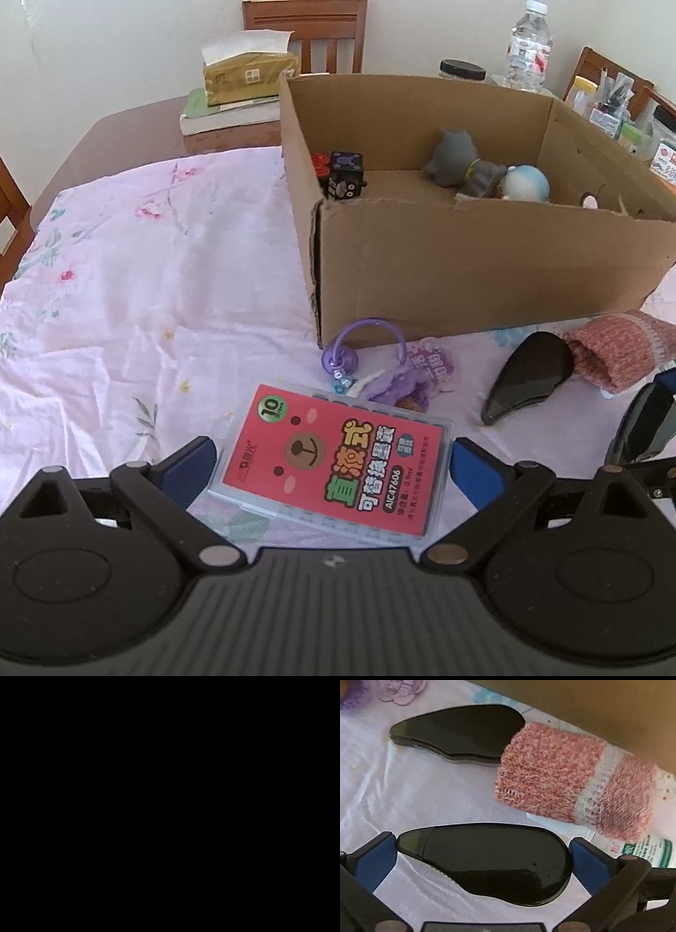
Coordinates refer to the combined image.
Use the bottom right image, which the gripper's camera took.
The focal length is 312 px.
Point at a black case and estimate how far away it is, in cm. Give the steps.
Pixel: (489, 866)
Edge pixels: (475, 895), (487, 823)
Apparent size = sqrt((487 - 475)**2 + (895 - 823)**2) = 73 px
Real size ~ 3.0 cm
Distance from the camera = focal length * real size / apparent size = 312 * 3.0 / 73 = 12.8 cm
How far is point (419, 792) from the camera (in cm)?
18.6
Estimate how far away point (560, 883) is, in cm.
11.7
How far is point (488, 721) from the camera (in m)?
0.18
